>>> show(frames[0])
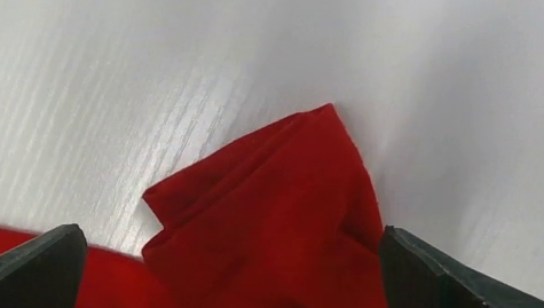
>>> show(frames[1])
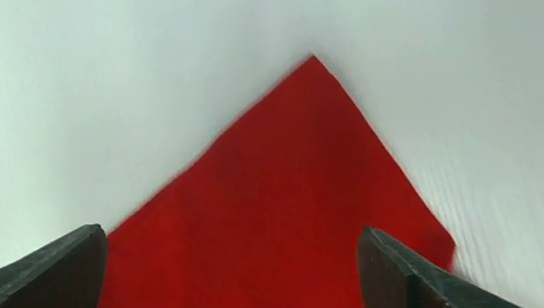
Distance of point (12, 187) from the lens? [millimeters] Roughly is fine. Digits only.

232

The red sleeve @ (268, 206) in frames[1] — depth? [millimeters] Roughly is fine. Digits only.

218

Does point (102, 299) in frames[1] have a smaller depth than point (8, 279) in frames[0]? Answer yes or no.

No

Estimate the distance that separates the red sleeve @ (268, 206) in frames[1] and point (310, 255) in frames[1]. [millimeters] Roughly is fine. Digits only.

29

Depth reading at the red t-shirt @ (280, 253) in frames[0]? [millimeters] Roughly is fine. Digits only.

158

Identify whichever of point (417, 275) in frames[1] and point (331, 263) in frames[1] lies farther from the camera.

point (331, 263) in frames[1]

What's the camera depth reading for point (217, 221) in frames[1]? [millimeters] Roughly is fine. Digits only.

220

